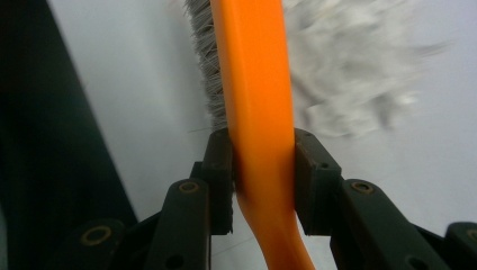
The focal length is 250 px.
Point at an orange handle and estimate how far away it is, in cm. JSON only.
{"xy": [249, 25], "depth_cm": 7.9}
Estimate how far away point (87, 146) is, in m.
0.18
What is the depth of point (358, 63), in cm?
18.9
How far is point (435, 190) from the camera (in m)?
0.19
